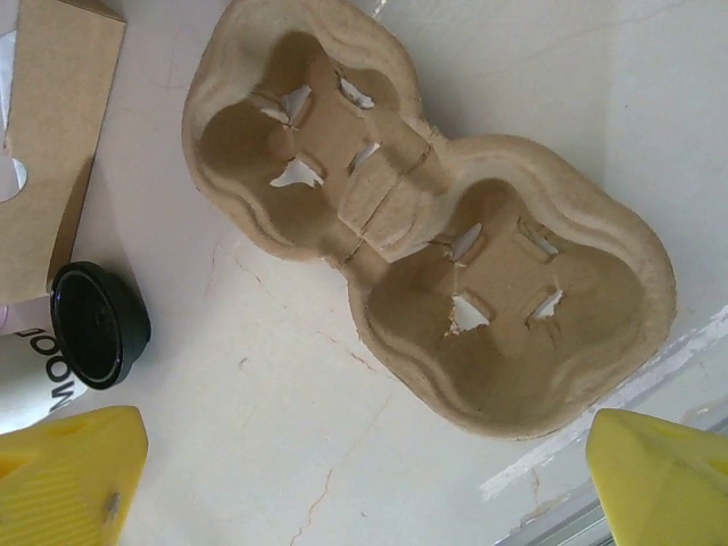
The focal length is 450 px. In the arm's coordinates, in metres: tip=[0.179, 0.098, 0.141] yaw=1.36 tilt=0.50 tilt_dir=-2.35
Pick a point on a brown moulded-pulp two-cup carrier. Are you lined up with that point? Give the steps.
Brown moulded-pulp two-cup carrier: at (432, 239)
Spot straight below the gripper: (482, 294)
Offset right in the image ~ -0.017 m
Offset up in the image ~ 0.028 m
Image right, in the arm's axes = (cos(yaw), sin(yaw)) = (cos(1.36), sin(1.36)) = (0.209, 0.978)
Image up, in the arm's axes = (-sin(yaw), cos(yaw)) = (-0.978, 0.209)
Move = offset right * image right + offset up * image up = -0.017 * (0.209, 0.978) + 0.028 * (-0.978, 0.209) = (-0.031, -0.011) m
New position = tip + move = (0.179, 0.098) + (-0.031, -0.011) = (0.148, 0.087) m
Length of the move = sqrt((-0.031)**2 + (-0.011)**2) = 0.033 m
Lined up (within 0.02 m)? 0.033 >= 0.02, so no
